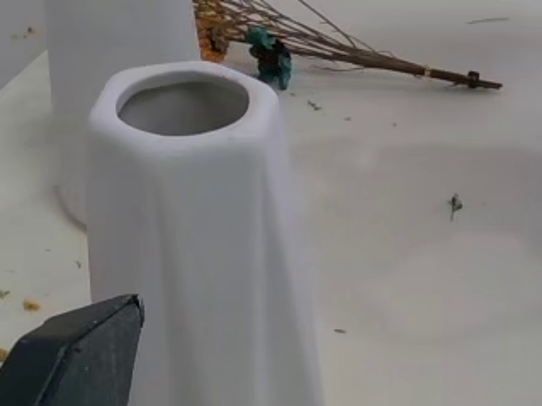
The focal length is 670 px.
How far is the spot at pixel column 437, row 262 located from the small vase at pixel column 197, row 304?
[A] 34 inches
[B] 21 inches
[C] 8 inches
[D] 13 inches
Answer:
C
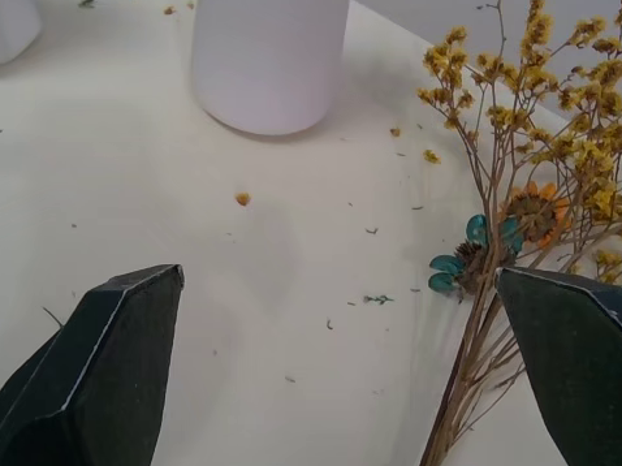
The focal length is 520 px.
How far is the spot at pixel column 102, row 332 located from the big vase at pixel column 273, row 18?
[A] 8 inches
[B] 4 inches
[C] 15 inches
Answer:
A
